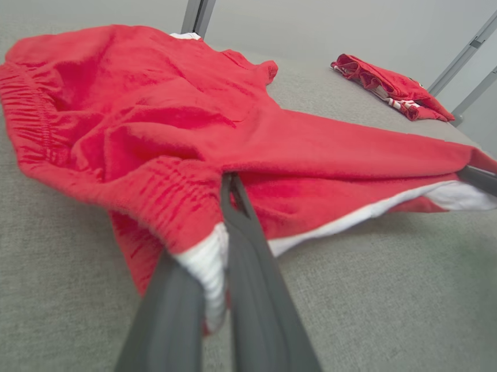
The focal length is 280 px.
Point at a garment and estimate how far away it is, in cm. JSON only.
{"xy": [393, 87], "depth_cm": 45.6}
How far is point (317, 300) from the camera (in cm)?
17.3
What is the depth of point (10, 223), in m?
0.144
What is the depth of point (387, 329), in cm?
17.8
